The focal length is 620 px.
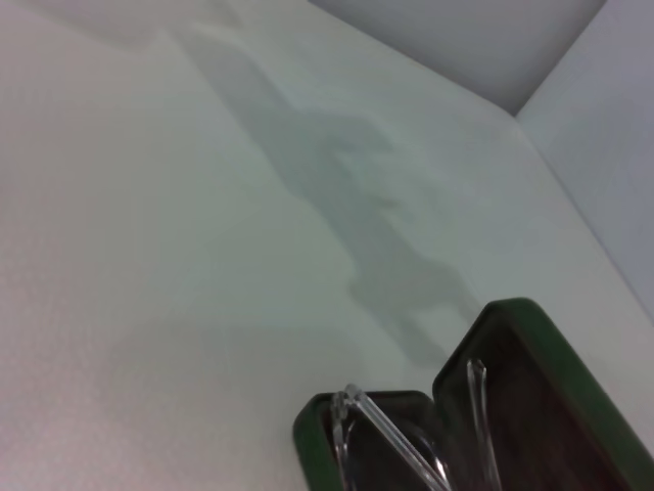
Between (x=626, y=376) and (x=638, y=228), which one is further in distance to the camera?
(x=638, y=228)

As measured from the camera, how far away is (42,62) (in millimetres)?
266

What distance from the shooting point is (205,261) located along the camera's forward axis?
233 millimetres

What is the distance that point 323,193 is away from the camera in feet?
1.027

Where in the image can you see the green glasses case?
[552, 348]

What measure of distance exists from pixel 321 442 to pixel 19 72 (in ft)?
0.626

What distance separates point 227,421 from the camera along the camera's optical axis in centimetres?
18.8

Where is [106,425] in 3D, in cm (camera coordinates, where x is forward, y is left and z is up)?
(16.7, 6.1, -4.8)

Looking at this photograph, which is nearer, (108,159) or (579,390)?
(579,390)

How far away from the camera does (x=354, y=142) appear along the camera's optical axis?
1.220 feet

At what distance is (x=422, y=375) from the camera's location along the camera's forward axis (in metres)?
0.252

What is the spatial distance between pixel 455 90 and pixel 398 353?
0.362m

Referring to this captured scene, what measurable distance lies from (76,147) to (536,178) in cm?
36.4

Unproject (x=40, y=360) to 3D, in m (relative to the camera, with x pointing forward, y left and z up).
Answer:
(0.170, 0.080, -0.031)

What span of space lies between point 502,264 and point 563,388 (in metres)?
0.187

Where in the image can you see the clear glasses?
(373, 430)

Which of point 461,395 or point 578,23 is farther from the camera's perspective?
point 578,23

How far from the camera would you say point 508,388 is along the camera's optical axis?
0.626ft

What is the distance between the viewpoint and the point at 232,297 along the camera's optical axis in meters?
0.227
